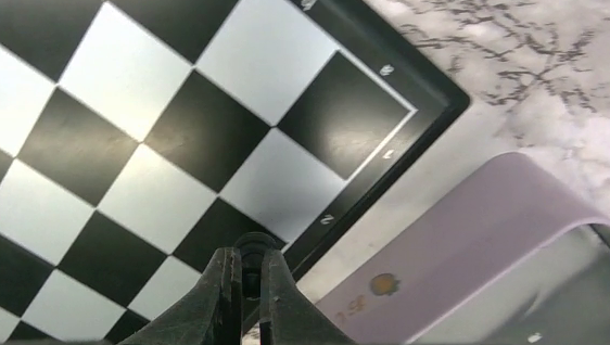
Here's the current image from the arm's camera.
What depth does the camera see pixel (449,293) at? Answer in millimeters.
Depth: 150 millimeters.
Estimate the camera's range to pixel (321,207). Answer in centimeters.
That's 16.8 centimeters.
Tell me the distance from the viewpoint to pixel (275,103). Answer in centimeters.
It's 15.2 centimeters away.
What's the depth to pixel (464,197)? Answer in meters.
It's about 0.179 meters away.
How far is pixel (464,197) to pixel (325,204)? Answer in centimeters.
Somewhere around 5.3 centimeters.
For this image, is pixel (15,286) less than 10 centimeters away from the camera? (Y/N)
N
